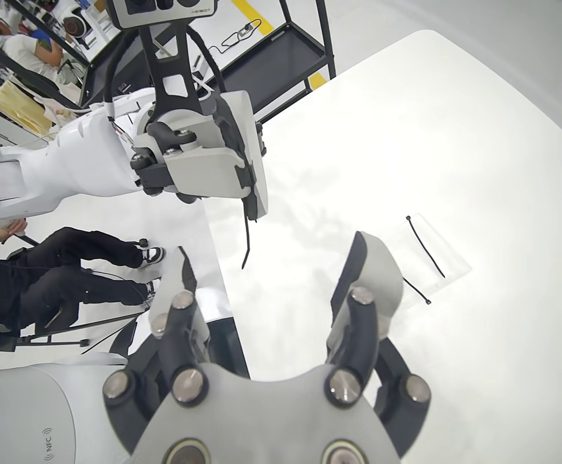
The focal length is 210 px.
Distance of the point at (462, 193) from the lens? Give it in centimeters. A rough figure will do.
Around 30 cm.
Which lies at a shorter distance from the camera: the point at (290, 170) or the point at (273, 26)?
The point at (290, 170), by the look of it.
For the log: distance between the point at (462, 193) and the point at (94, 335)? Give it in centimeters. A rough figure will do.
I'd say 168 cm.
